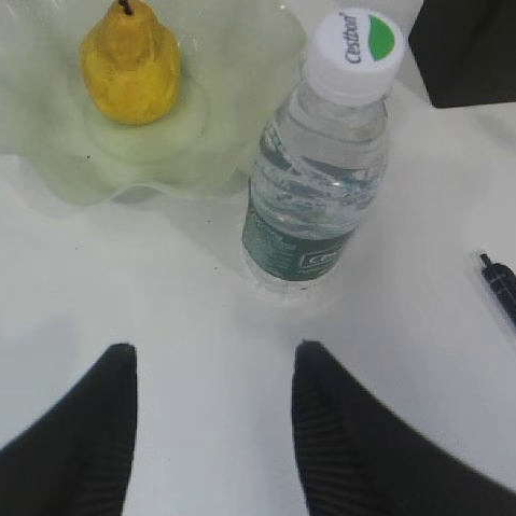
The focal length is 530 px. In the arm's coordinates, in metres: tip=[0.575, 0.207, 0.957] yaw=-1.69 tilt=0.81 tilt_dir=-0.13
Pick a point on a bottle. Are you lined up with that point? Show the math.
Bottle: pixel (320, 162)
Where the gripper would land if lowered straight down: (204, 448)
Error right in the image ~ 0.044 m
Error up in the image ~ 0.099 m
Image right, in the arm's axes = (cos(yaw), sin(yaw)) = (cos(-1.69), sin(-1.69)) = (-0.119, -0.993)
Image up, in the arm's axes = (-sin(yaw), cos(yaw)) = (0.993, -0.119)
Move = error right * image right + error up * image up = 0.044 * (-0.119, -0.993) + 0.099 * (0.993, -0.119) = (0.093, -0.055) m
Target = tip + move = (0.575, 0.207) + (0.093, -0.055) = (0.668, 0.152) m
Distance to move = sqrt(0.093**2 + (-0.055)**2) = 0.108 m
Lined up (within 0.02 m)? 0.108 >= 0.02, so no
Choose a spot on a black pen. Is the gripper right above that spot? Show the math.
Black pen: pixel (500, 277)
Where the gripper would land if lowered straight down: (204, 448)
Error right in the image ~ 0.178 m
Error up in the image ~ 0.100 m
Image right, in the arm's axes = (cos(yaw), sin(yaw)) = (cos(-1.69), sin(-1.69)) = (-0.119, -0.993)
Image up, in the arm's axes = (-sin(yaw), cos(yaw)) = (0.993, -0.119)
Move = error right * image right + error up * image up = 0.178 * (-0.119, -0.993) + 0.100 * (0.993, -0.119) = (0.078, -0.189) m
Target = tip + move = (0.575, 0.207) + (0.078, -0.189) = (0.653, 0.018) m
Distance to move = sqrt(0.078**2 + (-0.189)**2) = 0.204 m
Lined up (within 0.02 m)? 0.204 >= 0.02, so no
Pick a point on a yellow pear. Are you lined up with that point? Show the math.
Yellow pear: pixel (129, 51)
Where the gripper would land if lowered straight down: (204, 448)
Error right in the image ~ -0.049 m
Error up in the image ~ 0.219 m
Image right, in the arm's axes = (cos(yaw), sin(yaw)) = (cos(-1.69), sin(-1.69)) = (-0.119, -0.993)
Image up, in the arm's axes = (-sin(yaw), cos(yaw)) = (0.993, -0.119)
Move = error right * image right + error up * image up = -0.049 * (-0.119, -0.993) + 0.219 * (0.993, -0.119) = (0.223, 0.023) m
Target = tip + move = (0.575, 0.207) + (0.223, 0.023) = (0.798, 0.230) m
Distance to move = sqrt(0.223**2 + 0.023**2) = 0.224 m
Lined up (within 0.02 m)? 0.224 >= 0.02, so no
